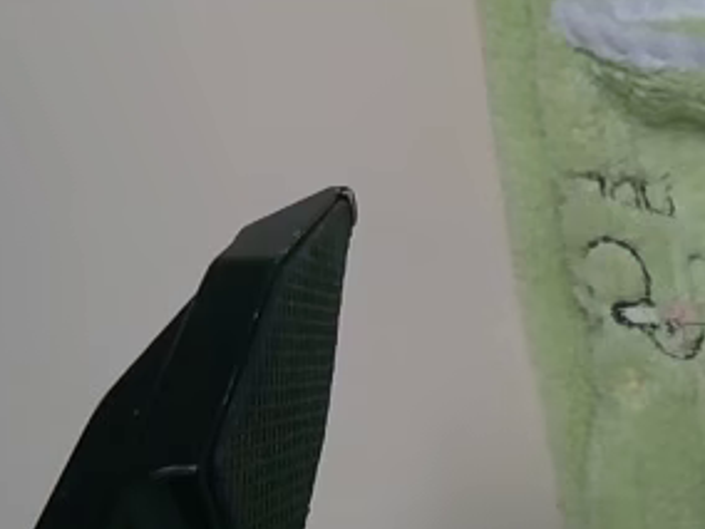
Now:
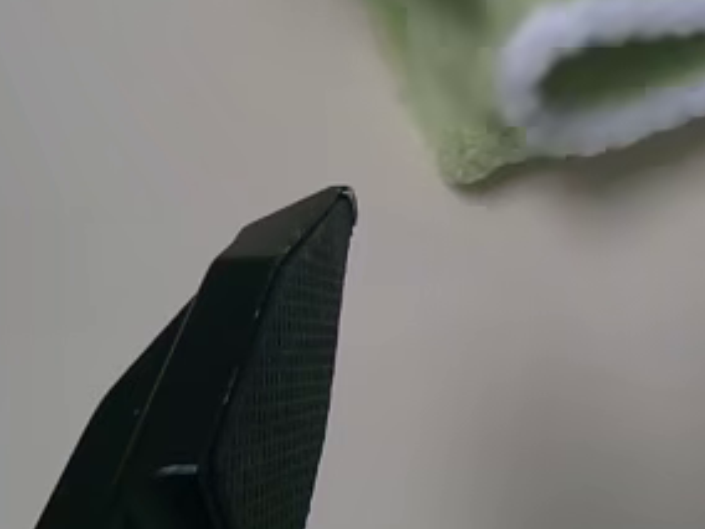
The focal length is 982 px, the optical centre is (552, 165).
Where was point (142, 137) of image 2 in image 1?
hidden
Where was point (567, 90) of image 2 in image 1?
moved
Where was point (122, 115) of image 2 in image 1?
hidden
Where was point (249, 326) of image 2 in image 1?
on the gripper
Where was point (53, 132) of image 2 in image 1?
hidden
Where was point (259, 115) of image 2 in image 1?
[387, 416]
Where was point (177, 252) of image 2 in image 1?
out of view
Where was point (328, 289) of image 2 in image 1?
on the gripper
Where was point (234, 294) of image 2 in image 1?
on the gripper
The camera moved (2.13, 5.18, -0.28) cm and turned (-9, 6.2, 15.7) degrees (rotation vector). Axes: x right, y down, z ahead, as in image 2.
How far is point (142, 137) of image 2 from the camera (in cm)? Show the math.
In image 1: hidden, so can't triangulate
Estimated depth ~ 25.6 cm
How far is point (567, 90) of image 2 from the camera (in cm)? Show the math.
In image 1: it moved, so can't triangulate
Estimated depth ~ 21.4 cm
